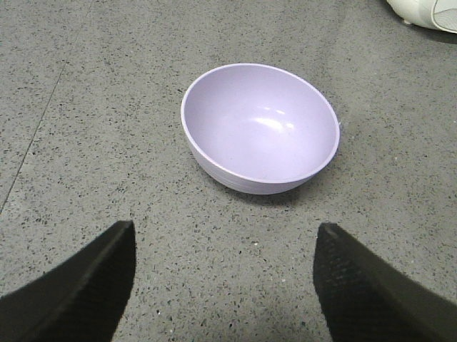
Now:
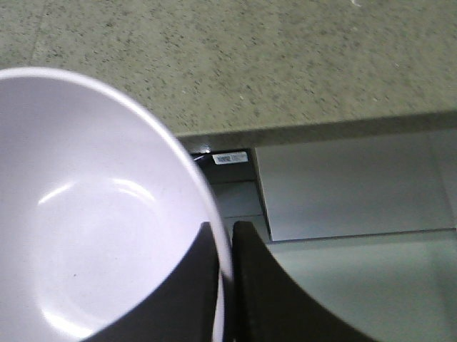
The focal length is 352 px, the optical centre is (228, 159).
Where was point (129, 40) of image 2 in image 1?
[144, 213]
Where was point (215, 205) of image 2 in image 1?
moved
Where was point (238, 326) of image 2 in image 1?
on the gripper
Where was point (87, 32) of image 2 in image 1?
[85, 187]
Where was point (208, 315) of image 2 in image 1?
on the gripper
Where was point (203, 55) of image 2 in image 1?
[244, 258]
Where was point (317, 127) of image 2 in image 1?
out of view
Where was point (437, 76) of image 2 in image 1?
out of view
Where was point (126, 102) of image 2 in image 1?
moved
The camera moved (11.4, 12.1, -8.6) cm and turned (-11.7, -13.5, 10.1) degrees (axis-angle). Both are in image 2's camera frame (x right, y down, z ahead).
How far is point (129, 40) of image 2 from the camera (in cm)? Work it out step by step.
In image 1: (144, 213)
Lens distortion: small
Without the rotation = (144, 213) rotated by (11.7, 13.5, -10.1) degrees = (233, 146)
Shift in y = 146 − 40 = 106 px
Pixels from centre = 146 − 159 = -13 px
Depth = (focal length × move down − pixels from centre × move ahead) / shift = (352 × 12.1 − (-13) × (-8.6)) / 106 = (4259.2 − 111.8) / 106 = 4147.4 / 106 = 39.1 cm
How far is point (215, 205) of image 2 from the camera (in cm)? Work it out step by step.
In image 1: it moved, so can't triangulate
Estimated depth ≈ 10.2 cm
